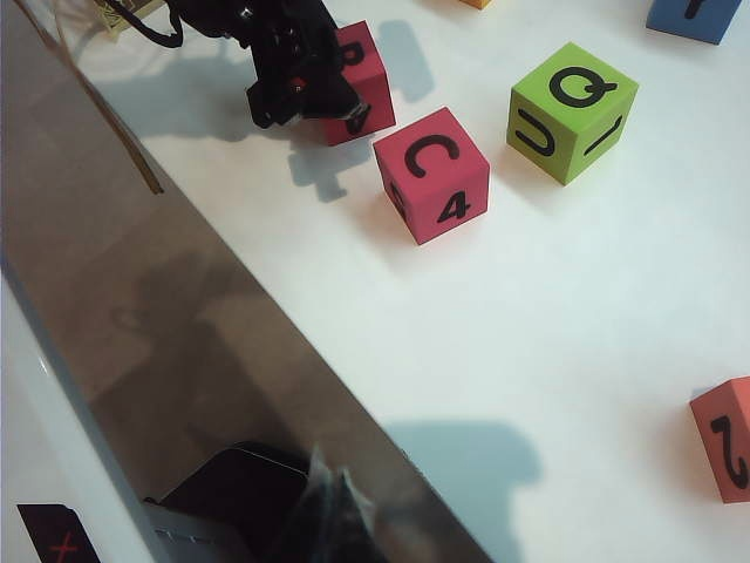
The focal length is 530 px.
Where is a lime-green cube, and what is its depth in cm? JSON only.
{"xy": [571, 104], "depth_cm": 30.7}
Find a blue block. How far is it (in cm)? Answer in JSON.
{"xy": [701, 20], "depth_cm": 36.0}
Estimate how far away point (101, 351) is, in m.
1.204
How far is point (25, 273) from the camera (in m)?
1.324
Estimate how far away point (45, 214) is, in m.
1.398
